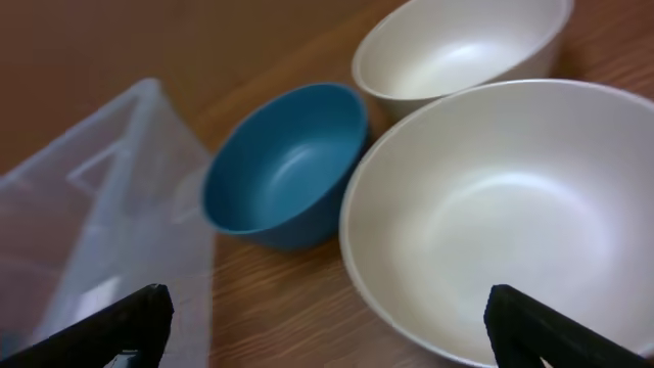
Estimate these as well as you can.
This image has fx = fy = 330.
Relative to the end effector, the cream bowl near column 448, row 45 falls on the right.
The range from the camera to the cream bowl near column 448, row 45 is 13.6 inches.
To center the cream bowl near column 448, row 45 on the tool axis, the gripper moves 5.0 inches to the right and 2.3 inches up.
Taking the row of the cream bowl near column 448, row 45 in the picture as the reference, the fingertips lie below it.
